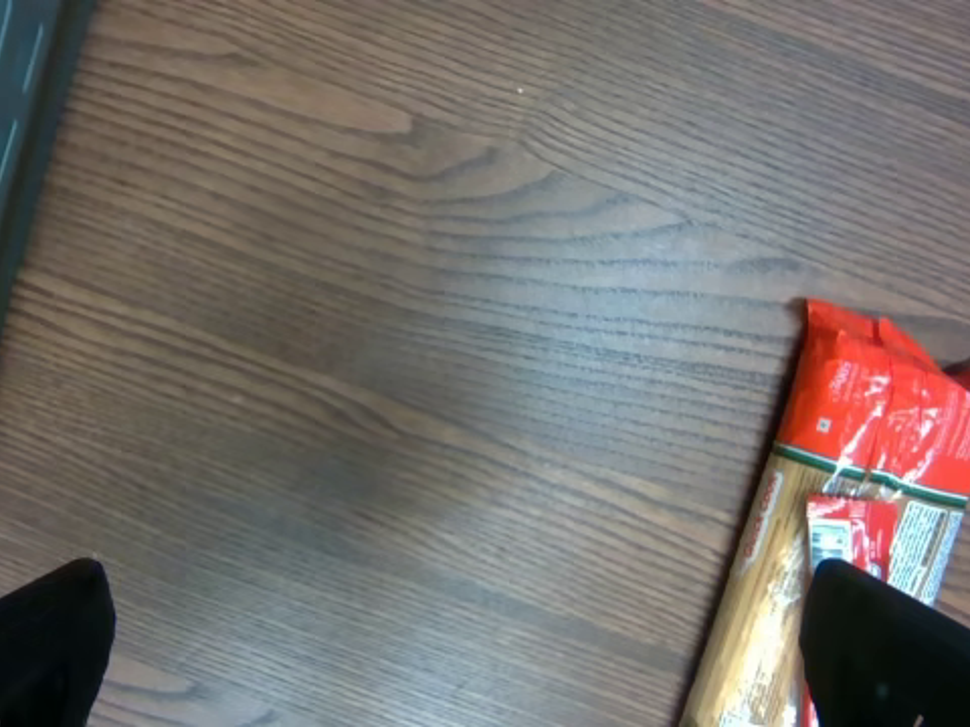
### Would the gripper have to move left or right to meet the barcode at (829, 532)? Tell me briefly.
For the barcode at (829, 532), it's right.

### If the hand keeps moving straight where it points, how far until the fingertips are level with the barcode at (829, 532)? Round it. Tell me briefly.
About 14 centimetres along the axis.

